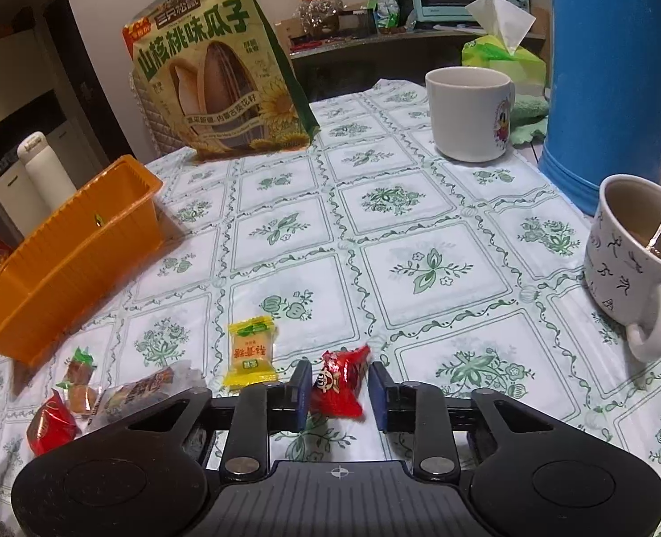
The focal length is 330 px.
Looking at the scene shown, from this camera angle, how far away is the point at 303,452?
0.494 ft

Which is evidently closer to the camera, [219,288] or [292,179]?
[219,288]

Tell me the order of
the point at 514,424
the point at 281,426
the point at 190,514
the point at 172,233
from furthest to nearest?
1. the point at 172,233
2. the point at 281,426
3. the point at 514,424
4. the point at 190,514

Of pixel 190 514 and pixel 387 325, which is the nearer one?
pixel 190 514

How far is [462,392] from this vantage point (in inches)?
6.06

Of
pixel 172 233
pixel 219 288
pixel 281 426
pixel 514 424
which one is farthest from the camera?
pixel 172 233

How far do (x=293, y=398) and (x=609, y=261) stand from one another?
174 mm

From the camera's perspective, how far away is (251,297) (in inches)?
9.22

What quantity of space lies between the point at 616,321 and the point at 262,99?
0.399m

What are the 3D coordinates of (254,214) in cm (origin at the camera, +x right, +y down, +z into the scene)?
(-7.2, -5.2, 31.0)

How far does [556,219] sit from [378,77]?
1220mm

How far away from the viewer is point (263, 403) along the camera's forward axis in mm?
80

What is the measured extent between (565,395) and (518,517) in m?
0.139

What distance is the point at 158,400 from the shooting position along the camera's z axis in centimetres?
15.5

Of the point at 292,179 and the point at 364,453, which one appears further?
the point at 292,179

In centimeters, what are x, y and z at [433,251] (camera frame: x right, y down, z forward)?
(7.3, -1.2, 22.7)

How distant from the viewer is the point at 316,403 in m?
0.160

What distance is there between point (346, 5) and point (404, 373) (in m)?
1.312

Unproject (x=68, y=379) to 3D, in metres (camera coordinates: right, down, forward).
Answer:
(-0.218, 0.087, 0.201)

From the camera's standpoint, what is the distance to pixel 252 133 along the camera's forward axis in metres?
0.390

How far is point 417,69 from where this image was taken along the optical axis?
3.813 ft

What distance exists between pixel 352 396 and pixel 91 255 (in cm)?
26.3

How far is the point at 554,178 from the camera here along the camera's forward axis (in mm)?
246
